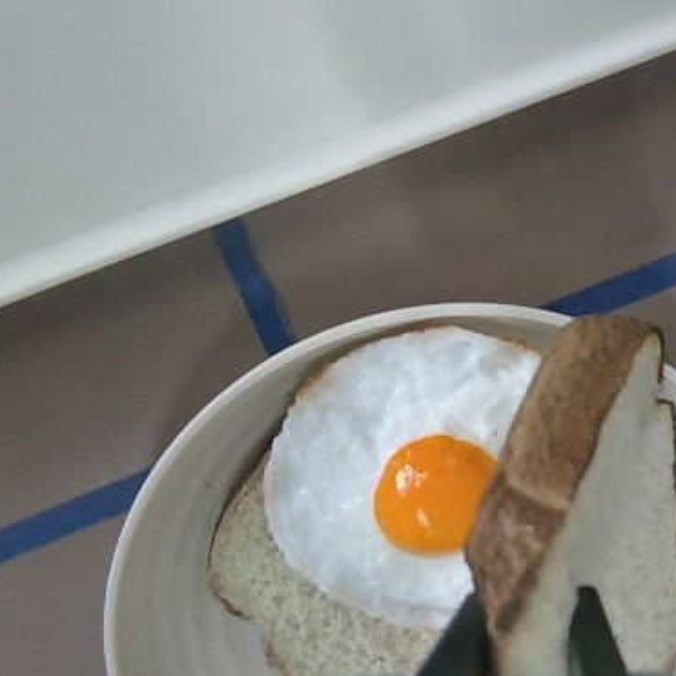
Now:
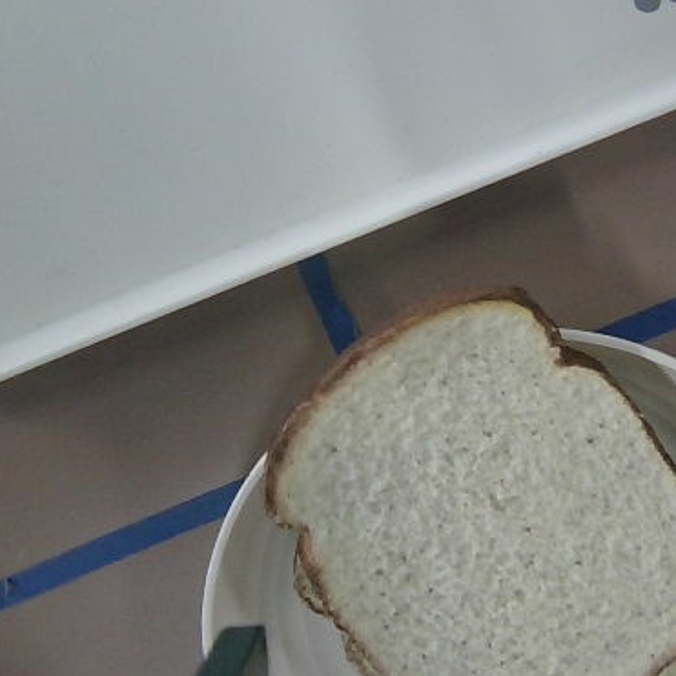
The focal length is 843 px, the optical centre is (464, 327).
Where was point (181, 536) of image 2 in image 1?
[82, 532]
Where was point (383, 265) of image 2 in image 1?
[309, 232]
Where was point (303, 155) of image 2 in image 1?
[218, 108]
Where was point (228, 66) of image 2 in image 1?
[133, 4]
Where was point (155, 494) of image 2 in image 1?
[52, 485]
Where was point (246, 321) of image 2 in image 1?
[155, 293]
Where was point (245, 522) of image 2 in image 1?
[152, 515]
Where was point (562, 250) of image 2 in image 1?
[504, 219]
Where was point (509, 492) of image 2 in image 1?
moved
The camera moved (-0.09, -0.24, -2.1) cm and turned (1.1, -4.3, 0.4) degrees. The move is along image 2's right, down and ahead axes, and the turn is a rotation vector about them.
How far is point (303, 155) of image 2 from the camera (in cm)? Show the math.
In image 1: (218, 108)
Lens distortion: small
Without the rotation = (218, 108) rotated by (-1.1, 4.3, -0.4) degrees = (285, 131)
Shift in y = 131 - 155 = -24 px
Pixels from centre = 131 - 327 = -196 px
Depth = (focal length * move down - pixels from centre * move ahead) / shift = (843 * (-0.24) - (-196) * (-2.1)) / (-24) = (-202.32 - 411.6) / (-24) = -613.92 / (-24) = 25.6 cm
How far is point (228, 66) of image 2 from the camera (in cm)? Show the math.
In image 1: (133, 4)
Lens distortion: small
Without the rotation = (133, 4) rotated by (-1.1, 4.3, -0.4) degrees = (204, 33)
Shift in y = 33 - 66 = -33 px
Pixels from centre = 33 - 327 = -294 px
Depth = (focal length * move down - pixels from centre * move ahead) / shift = (843 * (-0.24) - (-294) * (-2.1)) / (-33) = (-202.32 - 617.4) / (-33) = -819.72 / (-33) = 24.8 cm
